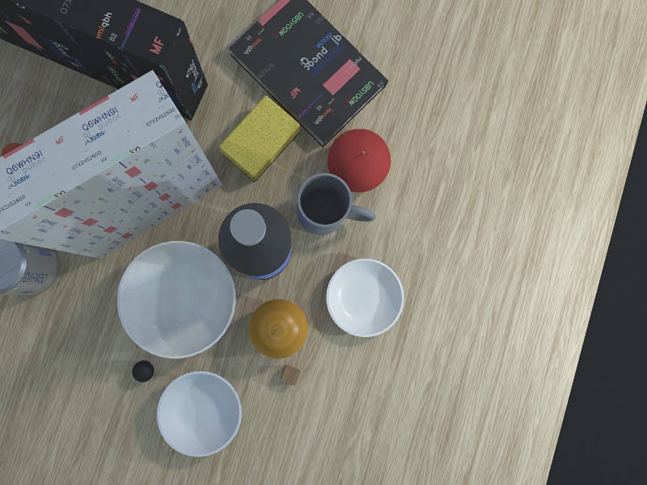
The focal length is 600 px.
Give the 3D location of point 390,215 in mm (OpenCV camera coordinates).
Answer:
(92, -37, 830)

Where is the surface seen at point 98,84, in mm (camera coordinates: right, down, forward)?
(-307, -215, 822)

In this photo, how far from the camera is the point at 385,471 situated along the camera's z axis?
2.625 ft

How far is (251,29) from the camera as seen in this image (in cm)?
81.6

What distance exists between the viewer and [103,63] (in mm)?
717

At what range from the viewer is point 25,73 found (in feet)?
2.681

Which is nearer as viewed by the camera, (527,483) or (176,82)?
(176,82)

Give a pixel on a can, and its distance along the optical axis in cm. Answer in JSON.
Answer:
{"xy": [27, 268], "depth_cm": 69.5}

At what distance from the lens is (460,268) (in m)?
0.829

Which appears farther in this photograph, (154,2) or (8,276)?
(154,2)

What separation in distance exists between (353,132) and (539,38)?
1.064 ft

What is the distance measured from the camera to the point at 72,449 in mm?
779

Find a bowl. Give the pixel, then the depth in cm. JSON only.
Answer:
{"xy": [176, 299], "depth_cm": 79.9}

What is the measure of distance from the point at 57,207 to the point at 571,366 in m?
0.676

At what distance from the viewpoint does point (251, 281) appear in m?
0.811

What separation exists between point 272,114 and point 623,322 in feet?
3.849

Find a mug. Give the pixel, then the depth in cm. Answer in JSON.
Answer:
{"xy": [327, 204], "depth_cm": 82.2}

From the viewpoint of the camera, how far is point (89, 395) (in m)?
0.786

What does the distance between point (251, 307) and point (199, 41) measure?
37.4cm
